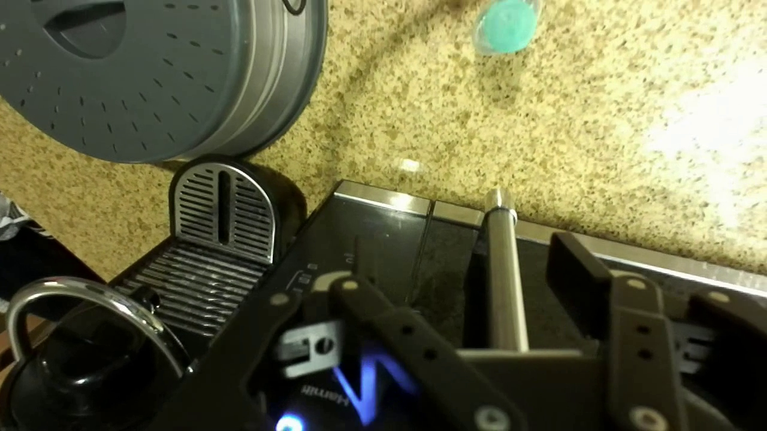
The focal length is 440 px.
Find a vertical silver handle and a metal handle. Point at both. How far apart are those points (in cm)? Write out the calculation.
Vertical silver handle: pixel (504, 283), depth ≈ 20.8 cm
Metal handle: pixel (62, 286), depth ≈ 22.5 cm
Gap in the image plane ≈ 22.2 cm
Depth gap = 22.5 - 20.8 = 1.7 cm
Distance = √(gap in the image plane² + depth gap²) = √(22.2² + 1.7²) = 22.3 cm
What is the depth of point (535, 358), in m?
0.097
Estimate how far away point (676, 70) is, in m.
0.292
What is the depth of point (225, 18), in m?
0.255
